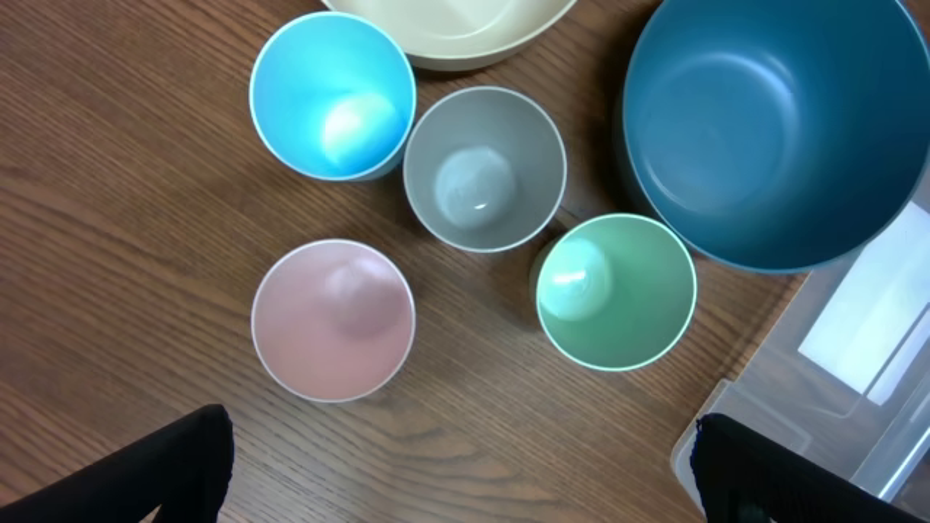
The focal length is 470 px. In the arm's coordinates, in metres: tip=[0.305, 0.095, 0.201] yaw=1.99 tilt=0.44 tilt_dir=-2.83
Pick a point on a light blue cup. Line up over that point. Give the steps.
Light blue cup: at (334, 87)
Spot straight below the gripper: (449, 308)
Offset right in the image ~ -0.070 m
Offset up in the image ~ 0.134 m
Image right, in the arm's axes = (cos(yaw), sin(yaw)) = (cos(1.99), sin(1.99)) = (-0.407, 0.913)
Image up, in the arm's axes = (-sin(yaw), cos(yaw)) = (-0.913, -0.407)
Move = offset right * image right + offset up * image up = -0.070 * (-0.407, 0.913) + 0.134 * (-0.913, -0.407) = (-0.094, -0.118) m
Target = tip + move = (0.305, 0.095) + (-0.094, -0.118) = (0.211, -0.023) m
Distance to move = sqrt((-0.094)**2 + (-0.118)**2) = 0.151 m
Lined up before the move (within 0.02 m)? 0.151 >= 0.02, so no
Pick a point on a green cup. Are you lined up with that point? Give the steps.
Green cup: at (612, 278)
Spot straight below the gripper: (449, 308)
Offset right in the image ~ 0.106 m
Offset up in the image ~ 0.021 m
Image right, in the arm's axes = (cos(yaw), sin(yaw)) = (cos(1.99), sin(1.99)) = (-0.407, 0.913)
Image up, in the arm's axes = (-sin(yaw), cos(yaw)) = (-0.913, -0.407)
Move = offset right * image right + offset up * image up = 0.106 * (-0.407, 0.913) + 0.021 * (-0.913, -0.407) = (-0.062, 0.088) m
Target = tip + move = (0.305, 0.095) + (-0.062, 0.088) = (0.243, 0.183) m
Distance to move = sqrt((-0.062)**2 + 0.088**2) = 0.108 m
Lined up (within 0.02 m)? 0.108 >= 0.02, so no
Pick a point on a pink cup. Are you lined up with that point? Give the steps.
Pink cup: at (334, 314)
Spot straight below the gripper: (449, 308)
Offset right in the image ~ -0.071 m
Offset up in the image ~ -0.003 m
Image right, in the arm's axes = (cos(yaw), sin(yaw)) = (cos(1.99), sin(1.99)) = (-0.407, 0.913)
Image up, in the arm's axes = (-sin(yaw), cos(yaw)) = (-0.913, -0.407)
Move = offset right * image right + offset up * image up = -0.071 * (-0.407, 0.913) + (-0.003) * (-0.913, -0.407) = (0.032, -0.064) m
Target = tip + move = (0.305, 0.095) + (0.032, -0.064) = (0.337, 0.031) m
Distance to move = sqrt(0.032**2 + (-0.064)**2) = 0.072 m
Lined up (within 0.02 m)? 0.072 >= 0.02, so no
